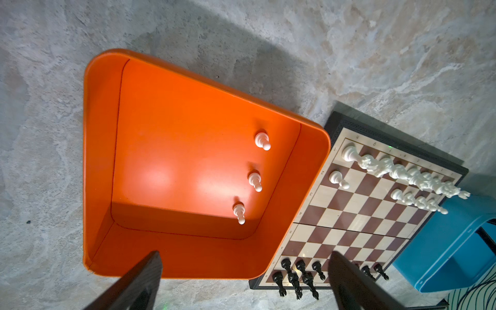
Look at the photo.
Q: If the gripper shifted slightly left, as seen from its camera, would its distance to the bare brown square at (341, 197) become smaller or larger?
A: Larger
Q: If this picture were projected onto a translucent screen, which side would the bare brown square be on for someone watching from behind it: left or right?
A: Left
Q: Which way, right or left, is the correct direction to pan the camera to centre the orange tray at (173, 154)?
A: Left
Q: To slide the orange tray at (173, 154) toward the centre of the photo, which side of it should you push on, left or right?
A: Left
Q: Splitting the photo into two halves along a vertical line through the gripper, is the white pawn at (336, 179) found in the right or left part?
A: Right
Q: Sorting the image centre and the white pawn by x descending, which comes first, the object or the centre?
A: The object
